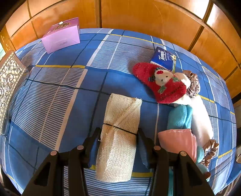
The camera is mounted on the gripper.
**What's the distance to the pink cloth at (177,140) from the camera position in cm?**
about 9.7 cm

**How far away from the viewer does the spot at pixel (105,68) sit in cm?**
about 15.9 cm

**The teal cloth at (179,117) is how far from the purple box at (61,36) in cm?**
about 29.7 cm

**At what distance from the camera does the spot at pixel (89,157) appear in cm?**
about 6.6 cm

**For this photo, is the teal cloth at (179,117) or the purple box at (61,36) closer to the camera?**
the teal cloth

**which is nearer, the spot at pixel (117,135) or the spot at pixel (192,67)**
the spot at pixel (117,135)

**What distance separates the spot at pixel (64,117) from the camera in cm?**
about 12.0 cm

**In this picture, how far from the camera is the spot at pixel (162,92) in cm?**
about 12.8 cm

